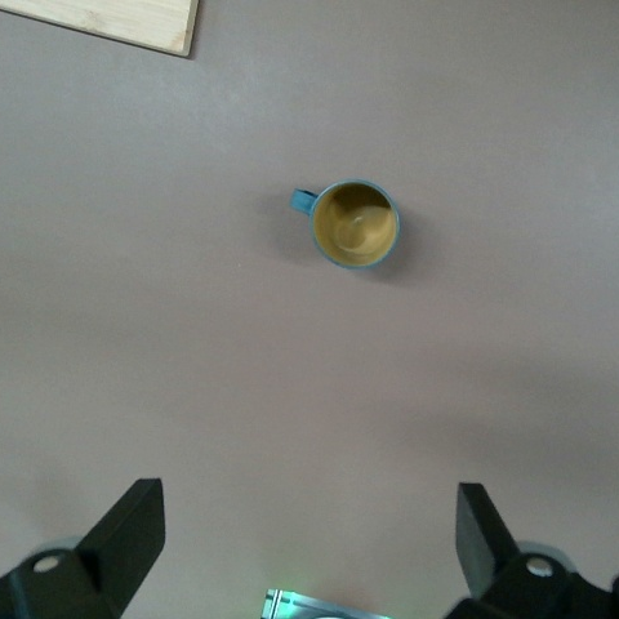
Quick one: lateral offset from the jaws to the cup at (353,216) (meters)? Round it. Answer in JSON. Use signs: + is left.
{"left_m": -0.02}

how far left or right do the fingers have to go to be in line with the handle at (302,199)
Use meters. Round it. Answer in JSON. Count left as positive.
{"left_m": 0.03}

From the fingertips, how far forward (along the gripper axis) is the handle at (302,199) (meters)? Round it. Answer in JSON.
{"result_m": 0.33}

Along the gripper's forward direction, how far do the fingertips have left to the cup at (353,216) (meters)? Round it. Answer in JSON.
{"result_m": 0.40}

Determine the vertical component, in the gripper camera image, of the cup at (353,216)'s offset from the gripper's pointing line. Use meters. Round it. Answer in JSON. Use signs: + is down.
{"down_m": -0.12}

